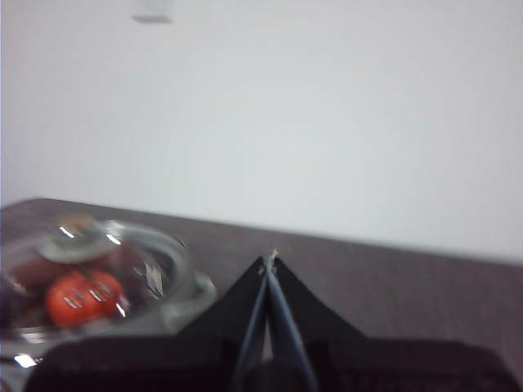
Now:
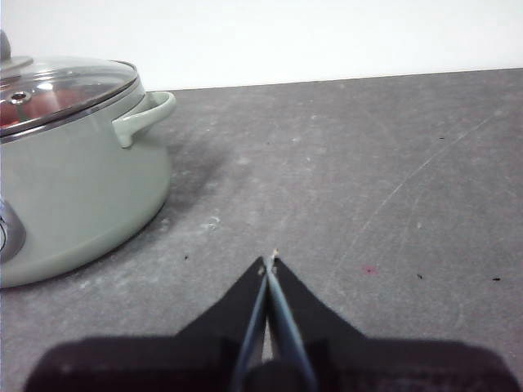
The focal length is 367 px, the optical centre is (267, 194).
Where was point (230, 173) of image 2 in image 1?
hidden
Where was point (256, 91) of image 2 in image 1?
[274, 236]
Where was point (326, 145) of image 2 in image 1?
hidden
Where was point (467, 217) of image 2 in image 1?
out of view
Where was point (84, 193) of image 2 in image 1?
hidden
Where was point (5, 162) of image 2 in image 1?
hidden
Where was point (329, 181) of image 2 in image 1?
hidden
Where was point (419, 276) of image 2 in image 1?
out of view
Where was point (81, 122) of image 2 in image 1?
[142, 318]
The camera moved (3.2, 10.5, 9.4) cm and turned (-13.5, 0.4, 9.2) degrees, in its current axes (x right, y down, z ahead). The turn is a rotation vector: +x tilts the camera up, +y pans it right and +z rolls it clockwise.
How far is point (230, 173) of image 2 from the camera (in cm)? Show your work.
Match in image 1: hidden, so can't triangulate
Estimated depth ≈ 45.7 cm
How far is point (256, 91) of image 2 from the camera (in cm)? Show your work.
Match in image 1: (274, 236)
Lens distortion: small
Without the rotation = (274, 236) rotated by (13.5, -0.4, -9.2) degrees = (271, 148)
Disparity in y = 148 - 91 = 57 px
Pixels from centre = 148 - 194 = -46 px
Depth = (focal length * move down - pixels from centre * move ahead) / disparity = (367 * 10.5 - (-46) * 9.4) / 57 = (3853.5 - (-432.4)) / 57 = 4285.9 / 57 = 75.2 cm
